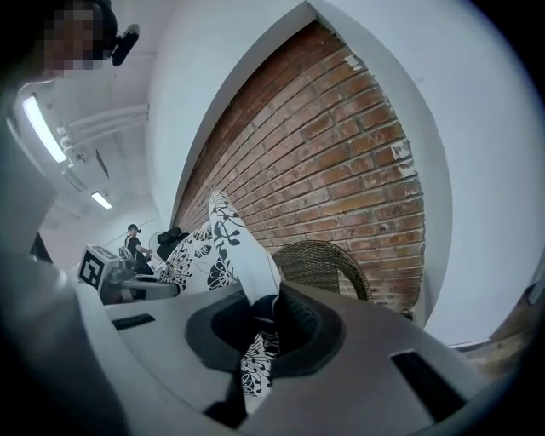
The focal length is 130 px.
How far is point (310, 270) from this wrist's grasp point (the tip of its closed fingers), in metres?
0.54

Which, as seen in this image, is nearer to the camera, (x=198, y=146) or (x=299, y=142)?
(x=299, y=142)

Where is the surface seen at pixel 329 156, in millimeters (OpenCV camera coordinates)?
(207, -216, 399)

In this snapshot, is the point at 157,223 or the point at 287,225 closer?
the point at 287,225

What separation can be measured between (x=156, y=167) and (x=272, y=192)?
7.068 feet

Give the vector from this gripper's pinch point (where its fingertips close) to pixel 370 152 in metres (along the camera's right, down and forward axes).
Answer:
(0.318, -0.260, 0.210)

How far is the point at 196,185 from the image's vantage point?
3.773ft

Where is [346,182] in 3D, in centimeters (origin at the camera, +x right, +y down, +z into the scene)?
(26.5, -12.4, 40.5)

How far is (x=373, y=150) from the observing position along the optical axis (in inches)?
12.10

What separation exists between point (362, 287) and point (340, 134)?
0.49 metres

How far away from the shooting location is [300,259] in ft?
1.95

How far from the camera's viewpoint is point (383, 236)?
38.7 cm

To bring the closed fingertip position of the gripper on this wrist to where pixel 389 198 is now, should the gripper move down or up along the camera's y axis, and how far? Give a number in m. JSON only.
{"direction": "up", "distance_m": 0.116}

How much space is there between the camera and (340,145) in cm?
36.3

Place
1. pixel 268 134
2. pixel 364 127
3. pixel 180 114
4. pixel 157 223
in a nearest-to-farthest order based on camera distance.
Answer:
pixel 364 127 → pixel 268 134 → pixel 180 114 → pixel 157 223

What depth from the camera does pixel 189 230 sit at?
2.16 m

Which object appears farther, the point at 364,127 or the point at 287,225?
the point at 287,225

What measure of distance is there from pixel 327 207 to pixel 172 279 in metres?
0.53

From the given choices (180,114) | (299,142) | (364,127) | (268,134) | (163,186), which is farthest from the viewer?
(163,186)

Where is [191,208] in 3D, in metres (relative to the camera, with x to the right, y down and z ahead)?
(-1.060, -0.130, 1.545)

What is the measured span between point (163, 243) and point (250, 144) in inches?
73.19

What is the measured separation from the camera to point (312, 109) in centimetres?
35.4

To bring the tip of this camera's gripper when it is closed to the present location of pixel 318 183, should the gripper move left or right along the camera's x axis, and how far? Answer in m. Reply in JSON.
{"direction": "right", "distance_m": 0.193}

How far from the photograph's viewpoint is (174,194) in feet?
4.27

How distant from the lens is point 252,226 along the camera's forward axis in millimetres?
847

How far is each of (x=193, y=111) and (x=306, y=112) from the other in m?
0.59

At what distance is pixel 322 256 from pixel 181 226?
295.7 cm
